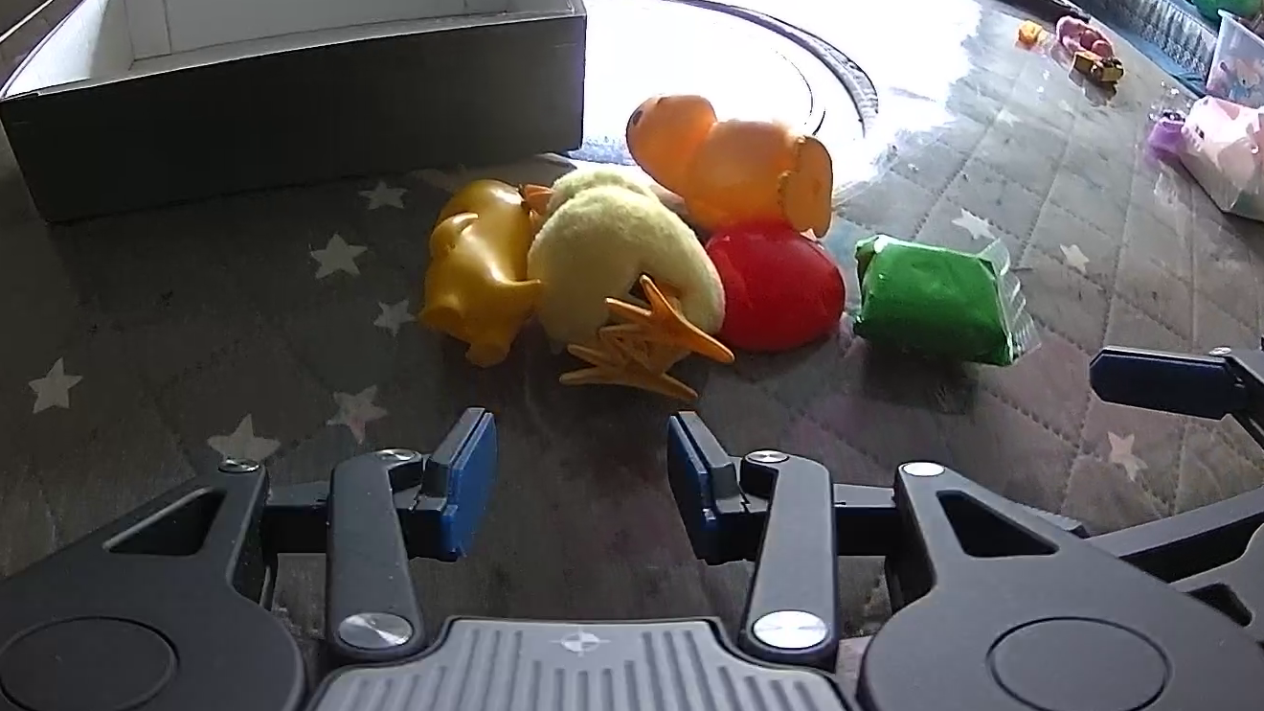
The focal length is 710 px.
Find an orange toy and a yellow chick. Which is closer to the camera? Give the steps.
Orange toy: pixel (730, 171), depth ≈ 26.8 cm
Yellow chick: pixel (607, 231), depth ≈ 20.9 cm
Depths: 20.9 < 26.8
Answer: yellow chick
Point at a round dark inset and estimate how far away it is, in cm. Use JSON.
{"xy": [80, 668], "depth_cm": 4.5}
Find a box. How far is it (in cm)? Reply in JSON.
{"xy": [278, 62], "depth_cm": 26.4}
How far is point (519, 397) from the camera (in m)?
0.226
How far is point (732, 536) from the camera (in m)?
0.097
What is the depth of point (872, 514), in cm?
9.0
